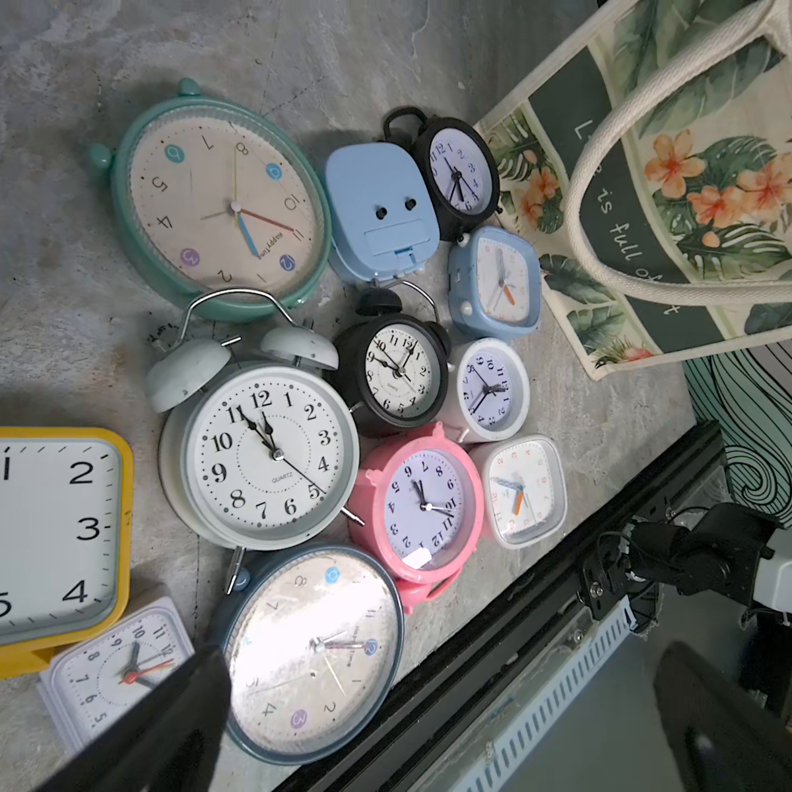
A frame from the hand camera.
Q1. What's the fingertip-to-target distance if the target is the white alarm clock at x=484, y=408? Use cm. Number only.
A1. 30.8

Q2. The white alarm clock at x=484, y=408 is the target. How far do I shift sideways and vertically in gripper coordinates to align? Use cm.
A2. right: 3.7, down: 9.5

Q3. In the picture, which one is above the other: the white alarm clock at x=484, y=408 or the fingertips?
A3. the white alarm clock at x=484, y=408

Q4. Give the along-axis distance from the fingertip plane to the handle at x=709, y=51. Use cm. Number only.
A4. 26.7

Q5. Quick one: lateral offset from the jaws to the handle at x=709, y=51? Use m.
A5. right: 0.161

